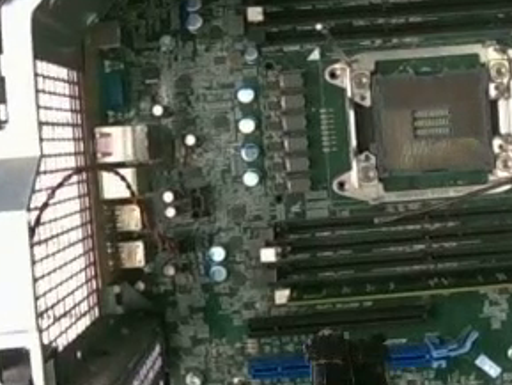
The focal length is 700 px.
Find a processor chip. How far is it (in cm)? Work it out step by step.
Position in the image: (431, 117)
Edge pixels: (375, 126), (490, 120)
Size in pixels = √((490 − 375)² + (126 − 120)²) = 115 px
Physical size ≈ 5.8 cm
Depth = focal length × physical size ÷ size in pixels = 700 × 5.8 ÷ 115 = 35.3 cm
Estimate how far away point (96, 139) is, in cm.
31.9
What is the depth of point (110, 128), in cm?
31.8
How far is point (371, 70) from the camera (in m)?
0.349
